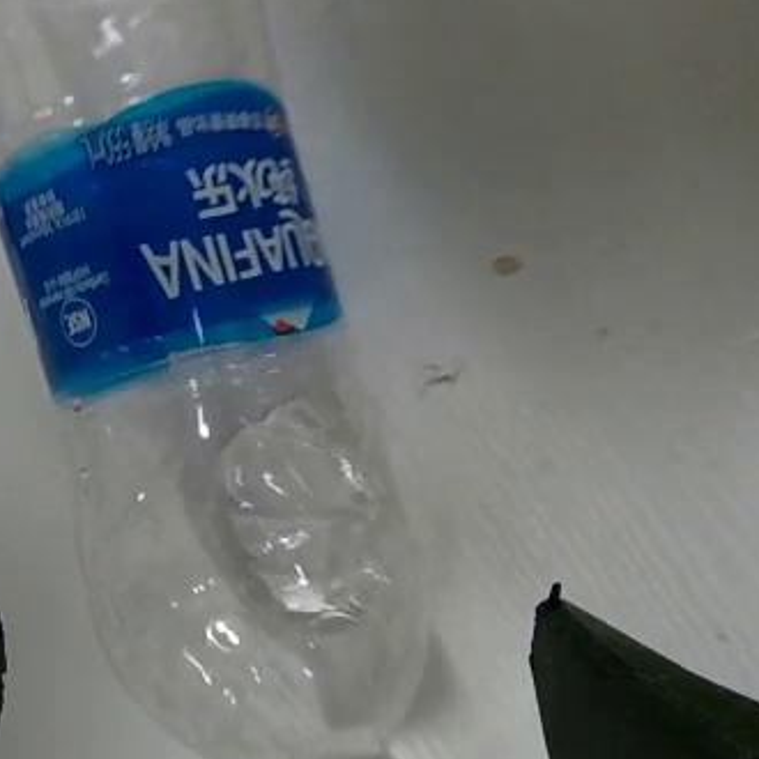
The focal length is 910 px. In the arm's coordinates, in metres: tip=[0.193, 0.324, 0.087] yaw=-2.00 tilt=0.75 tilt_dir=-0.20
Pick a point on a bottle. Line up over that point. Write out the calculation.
Bottle: at (251, 564)
Where the gripper would land: (333, 551)
Gap right in the image ≈ -0.019 m
Gap up in the image ≈ -0.003 m
Image right, in the arm's axes = (cos(yaw), sin(yaw)) = (cos(-2.00), sin(-2.00)) = (-0.416, -0.909)
Image up, in the arm's axes = (-sin(yaw), cos(yaw)) = (0.909, -0.416)
Move = gap right * image right + gap up * image up = -0.019 * (-0.416, -0.909) + (-0.003) * (0.909, -0.416) = (0.005, 0.019) m
Goal = tip + move = (0.193, 0.324) + (0.005, 0.019) = (0.198, 0.343) m
Length of the move = sqrt(0.005^2 + 0.019^2) = 0.01965 m
Lined up before the move (within 0.02 m)? 0.01965 < 0.02, so yes
